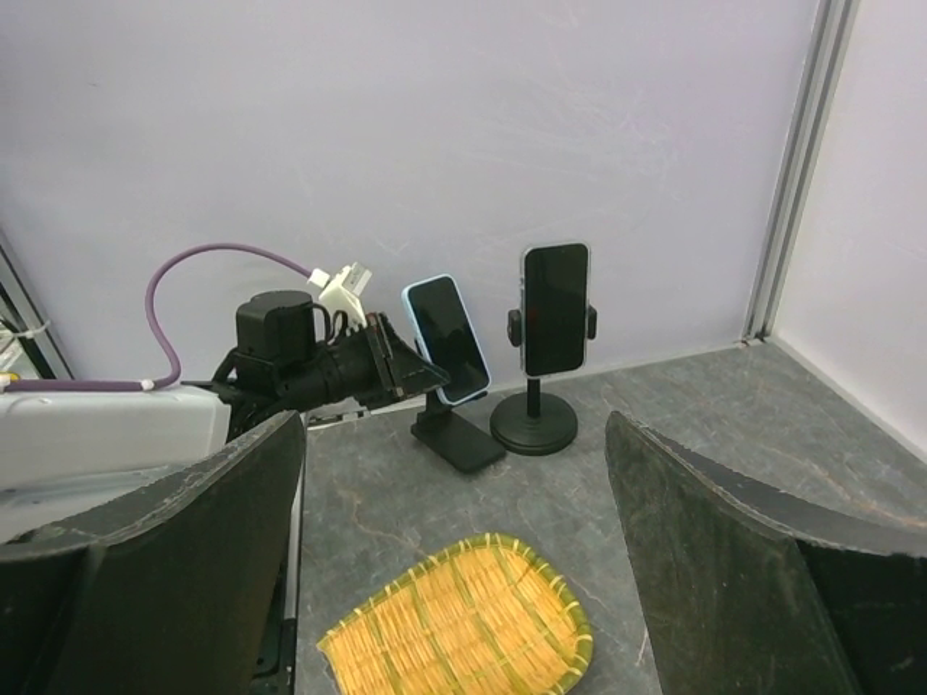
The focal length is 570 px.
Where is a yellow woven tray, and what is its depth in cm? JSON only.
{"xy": [481, 618], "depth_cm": 51.5}
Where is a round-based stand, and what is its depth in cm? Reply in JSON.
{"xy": [526, 433], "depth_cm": 70.6}
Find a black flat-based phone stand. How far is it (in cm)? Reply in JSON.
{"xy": [439, 427], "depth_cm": 73.3}
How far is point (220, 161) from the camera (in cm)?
65.0
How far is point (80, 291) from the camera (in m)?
0.697
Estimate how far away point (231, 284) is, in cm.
72.9
